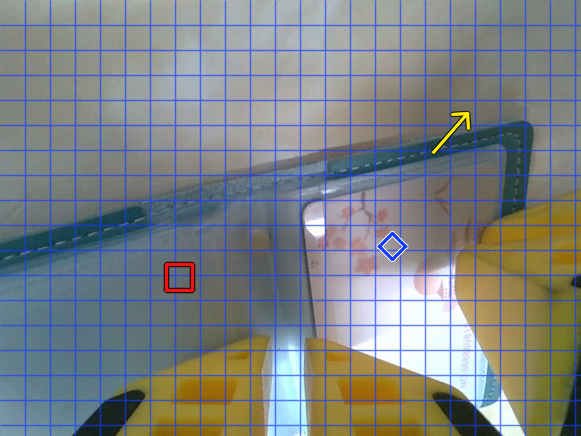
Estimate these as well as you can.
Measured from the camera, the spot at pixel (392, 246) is 0.092 metres away.
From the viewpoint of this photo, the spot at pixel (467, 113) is 0.093 metres away.
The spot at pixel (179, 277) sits 0.083 metres from the camera.
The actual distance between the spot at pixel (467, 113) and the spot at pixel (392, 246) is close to 0.039 metres.
